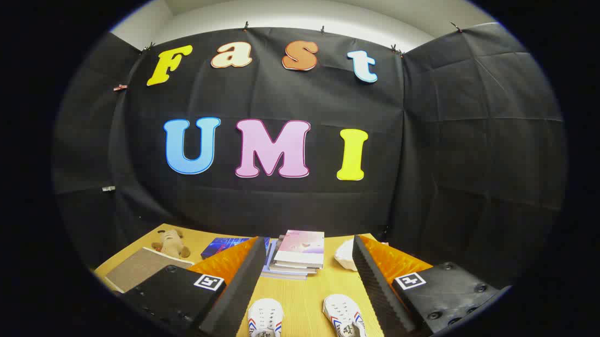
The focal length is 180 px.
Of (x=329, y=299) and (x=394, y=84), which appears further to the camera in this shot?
(x=394, y=84)

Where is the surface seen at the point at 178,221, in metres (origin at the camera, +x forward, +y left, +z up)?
(0.842, 0.729, -0.358)

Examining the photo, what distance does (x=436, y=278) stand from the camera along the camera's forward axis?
0.05m

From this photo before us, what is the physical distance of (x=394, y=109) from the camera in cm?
92.8

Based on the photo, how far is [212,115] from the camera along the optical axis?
0.81 metres

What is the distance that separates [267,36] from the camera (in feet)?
2.60

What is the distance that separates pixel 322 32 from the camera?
83.5 cm

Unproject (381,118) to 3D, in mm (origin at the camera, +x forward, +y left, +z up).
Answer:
(923, -465, 330)

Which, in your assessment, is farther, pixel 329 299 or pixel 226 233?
pixel 226 233

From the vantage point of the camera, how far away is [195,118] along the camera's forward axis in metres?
0.80

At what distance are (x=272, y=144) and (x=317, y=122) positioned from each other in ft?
0.87

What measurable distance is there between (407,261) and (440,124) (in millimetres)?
992

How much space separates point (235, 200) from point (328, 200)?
0.48 metres

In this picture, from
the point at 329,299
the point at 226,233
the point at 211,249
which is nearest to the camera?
the point at 329,299

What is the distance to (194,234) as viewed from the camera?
74.8 centimetres

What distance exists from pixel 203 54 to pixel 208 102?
427 millimetres

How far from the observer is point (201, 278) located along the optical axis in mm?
65

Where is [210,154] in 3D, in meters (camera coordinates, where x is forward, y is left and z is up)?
(0.827, 0.458, 0.080)

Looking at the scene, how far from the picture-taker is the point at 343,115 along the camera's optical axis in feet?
2.94

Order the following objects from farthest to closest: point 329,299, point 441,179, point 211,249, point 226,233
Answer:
point 226,233, point 441,179, point 211,249, point 329,299

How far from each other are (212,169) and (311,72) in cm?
79.6

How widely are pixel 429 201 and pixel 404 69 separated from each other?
39.88 inches

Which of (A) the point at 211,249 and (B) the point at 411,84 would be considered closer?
(A) the point at 211,249
